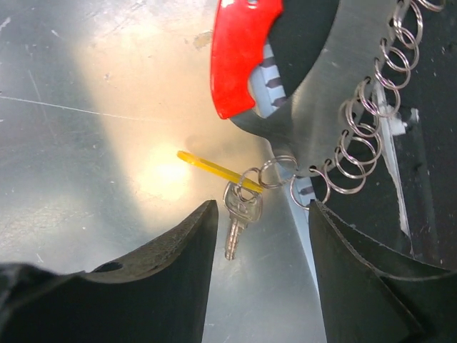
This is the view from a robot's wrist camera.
Please say if the yellow-tagged key near (238, 214) is on the left or right of the tool. Answer: Left
